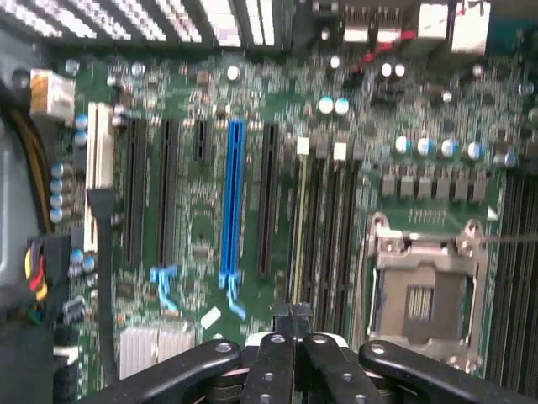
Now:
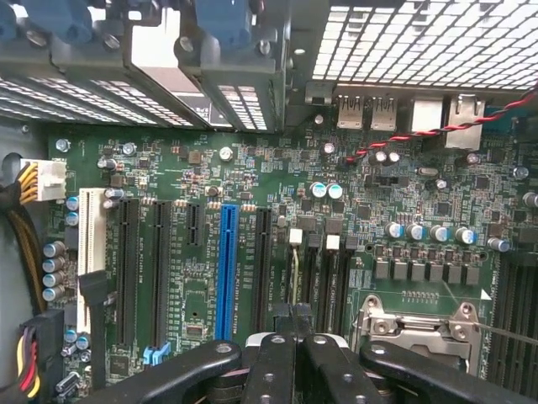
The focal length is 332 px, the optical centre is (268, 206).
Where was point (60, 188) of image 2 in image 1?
[69, 109]
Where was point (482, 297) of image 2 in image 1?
[489, 215]
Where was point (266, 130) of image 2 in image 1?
[274, 47]
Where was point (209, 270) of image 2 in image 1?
[216, 191]
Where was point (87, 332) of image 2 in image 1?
[94, 250]
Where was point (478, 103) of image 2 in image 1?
[484, 4]
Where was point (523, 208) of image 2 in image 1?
[528, 125]
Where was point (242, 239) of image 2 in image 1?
[249, 159]
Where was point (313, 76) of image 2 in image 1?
out of view
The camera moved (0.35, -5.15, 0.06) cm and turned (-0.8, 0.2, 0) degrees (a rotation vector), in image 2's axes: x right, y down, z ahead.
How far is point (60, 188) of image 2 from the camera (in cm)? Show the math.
Match in image 1: (69, 109)
Lens distortion: small
Without the rotation = (69, 109) rotated by (0.8, -0.2, 0) degrees = (67, 104)
Disparity in y = 104 - 188 = -84 px
Pixels from centre = 104 - 206 = -102 px
Depth = (focal length * move down - pixels from centre * move ahead) / disparity = (332 * (-5.15) - (-102) * 0.06) / (-84) = (-1709.8 - (-6.12)) / (-84) = -1703.68 / (-84) = 20.3 cm
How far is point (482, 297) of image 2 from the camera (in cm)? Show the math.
Match in image 1: (489, 215)
Lens distortion: small
Without the rotation = (489, 215) rotated by (0.8, -0.2, 0) degrees = (487, 210)
Disparity in y = 210 - 297 = -87 px
Pixels from centre = 210 - 206 = 4 px
Depth = (focal length * move down - pixels from centre * move ahead) / disparity = (332 * (-5.15) - 4 * 0.06) / (-87) = (-1709.8 - 0.24) / (-87) = -1710.04 / (-87) = 19.7 cm
